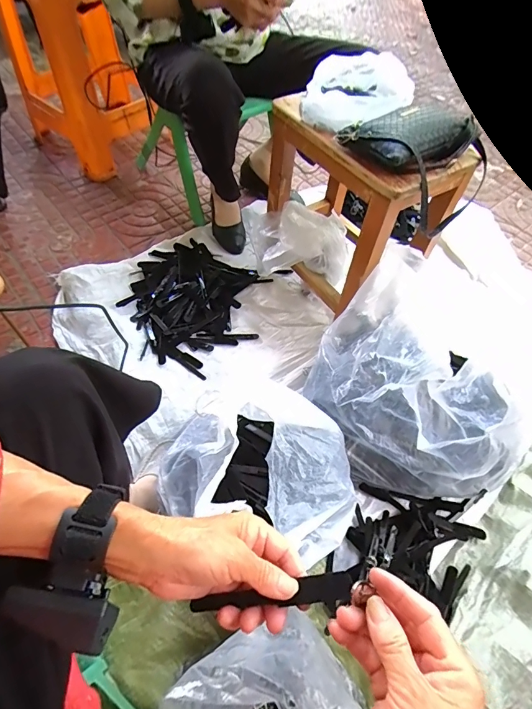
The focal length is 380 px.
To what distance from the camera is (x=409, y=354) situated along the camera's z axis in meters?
0.612

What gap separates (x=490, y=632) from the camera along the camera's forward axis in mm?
566

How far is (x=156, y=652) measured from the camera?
543mm

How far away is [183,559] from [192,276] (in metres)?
0.723

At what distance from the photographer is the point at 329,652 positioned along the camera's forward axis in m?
0.428

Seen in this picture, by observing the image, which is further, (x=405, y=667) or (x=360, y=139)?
(x=360, y=139)

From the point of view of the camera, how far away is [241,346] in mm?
846

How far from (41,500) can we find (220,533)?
123mm

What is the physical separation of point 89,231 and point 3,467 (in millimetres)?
922

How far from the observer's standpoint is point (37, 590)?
251 mm

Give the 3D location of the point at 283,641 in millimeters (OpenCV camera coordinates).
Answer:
(19, 313, 411)

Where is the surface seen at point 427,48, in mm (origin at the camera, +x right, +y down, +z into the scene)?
(742, -1406, 1729)

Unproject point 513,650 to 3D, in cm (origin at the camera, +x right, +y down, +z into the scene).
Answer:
(36.1, 43.3, 55.0)

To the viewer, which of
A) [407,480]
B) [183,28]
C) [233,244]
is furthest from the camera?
[233,244]

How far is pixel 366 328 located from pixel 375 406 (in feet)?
0.570

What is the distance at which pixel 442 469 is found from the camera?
23.12 inches

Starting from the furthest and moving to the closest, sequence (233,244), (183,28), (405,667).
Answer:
(233,244), (183,28), (405,667)

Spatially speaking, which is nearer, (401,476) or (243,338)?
(401,476)

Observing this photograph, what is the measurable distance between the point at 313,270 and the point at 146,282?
398 millimetres

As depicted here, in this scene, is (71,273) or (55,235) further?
(55,235)

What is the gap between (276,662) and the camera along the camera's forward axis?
37.4 cm

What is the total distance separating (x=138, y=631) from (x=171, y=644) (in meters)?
0.053

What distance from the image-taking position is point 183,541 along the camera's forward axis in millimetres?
258
